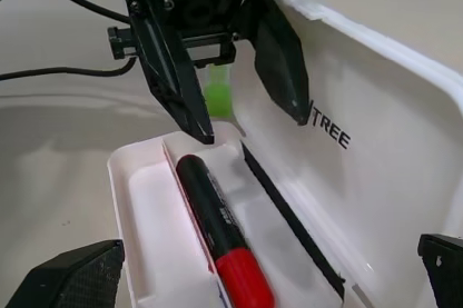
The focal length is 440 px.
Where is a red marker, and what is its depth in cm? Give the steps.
Position in the image: (223, 238)
Edges: (206, 247), (241, 230)
Span in the image = √((241 - 206)² + (247 - 230)²) = 39 px
Real span ≈ 2.0 cm
Depth = focal length × real span / span in the image = 440 × 2.0 / 39 = 22.6 cm
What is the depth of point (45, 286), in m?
0.071
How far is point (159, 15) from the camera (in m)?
0.191
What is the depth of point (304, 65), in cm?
19.0
